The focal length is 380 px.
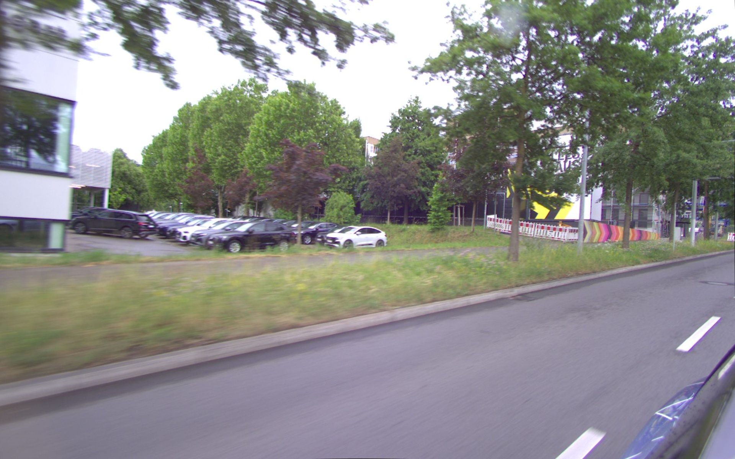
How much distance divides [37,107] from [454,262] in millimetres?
8645

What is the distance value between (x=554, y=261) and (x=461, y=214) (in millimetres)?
24573

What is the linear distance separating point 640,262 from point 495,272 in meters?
9.58

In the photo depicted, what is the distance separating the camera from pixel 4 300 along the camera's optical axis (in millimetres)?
4856

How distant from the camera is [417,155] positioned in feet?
111

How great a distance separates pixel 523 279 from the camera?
31.4 feet

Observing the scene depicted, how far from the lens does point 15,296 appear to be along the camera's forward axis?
5.03 meters

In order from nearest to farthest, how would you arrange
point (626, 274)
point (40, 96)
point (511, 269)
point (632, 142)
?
point (40, 96) → point (511, 269) → point (626, 274) → point (632, 142)

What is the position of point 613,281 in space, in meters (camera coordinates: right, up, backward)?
(7.07, -1.54, -10.73)

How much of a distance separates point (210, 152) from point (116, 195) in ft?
137

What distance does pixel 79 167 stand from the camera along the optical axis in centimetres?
4762

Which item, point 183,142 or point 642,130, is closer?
point 642,130

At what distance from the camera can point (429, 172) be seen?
1295 inches

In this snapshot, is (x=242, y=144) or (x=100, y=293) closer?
(x=100, y=293)

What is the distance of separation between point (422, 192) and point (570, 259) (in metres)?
21.6

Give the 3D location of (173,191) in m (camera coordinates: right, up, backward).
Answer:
(-32.86, 5.67, -66.23)

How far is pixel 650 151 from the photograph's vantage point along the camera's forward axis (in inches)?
789

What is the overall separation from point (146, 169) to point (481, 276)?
7722cm

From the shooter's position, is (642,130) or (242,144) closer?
(642,130)

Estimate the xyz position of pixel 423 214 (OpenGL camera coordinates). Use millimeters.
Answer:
(6218, 1044, -39027)

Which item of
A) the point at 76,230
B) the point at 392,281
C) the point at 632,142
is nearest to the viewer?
the point at 392,281

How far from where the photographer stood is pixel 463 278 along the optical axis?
8257 mm

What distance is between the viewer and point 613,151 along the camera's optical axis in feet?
57.0
